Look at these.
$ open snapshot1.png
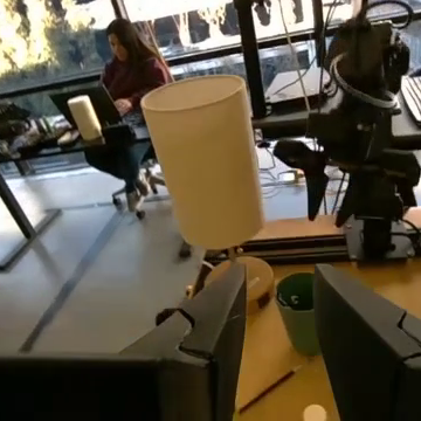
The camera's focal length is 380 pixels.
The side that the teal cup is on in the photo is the right.
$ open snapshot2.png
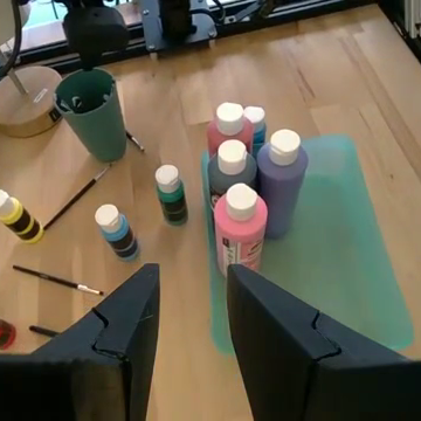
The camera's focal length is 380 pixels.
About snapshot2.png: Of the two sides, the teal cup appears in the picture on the left.
